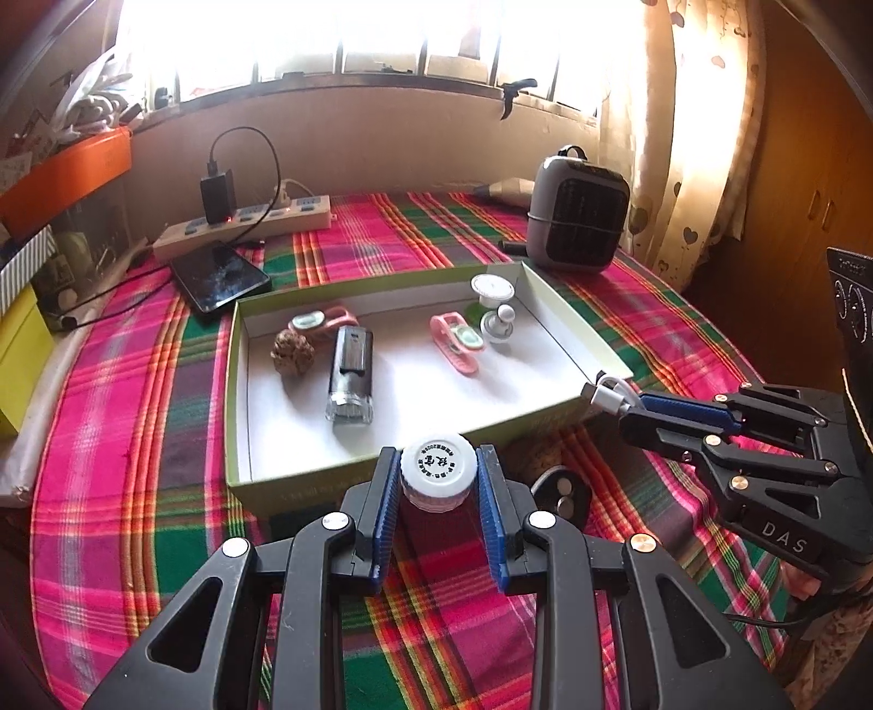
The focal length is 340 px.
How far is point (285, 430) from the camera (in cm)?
18.2
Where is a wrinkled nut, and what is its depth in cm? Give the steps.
Position in the image: (292, 353)
Endpoints: (286, 375), (300, 334)
Apparent size = √((300 − 286)² + (375 − 334)²) = 43 px
True size ≈ 2.7 cm
Distance = focal length × true size / apparent size = 340 × 2.7 / 43 = 21.3 cm
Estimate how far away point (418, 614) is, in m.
0.124
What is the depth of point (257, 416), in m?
0.185
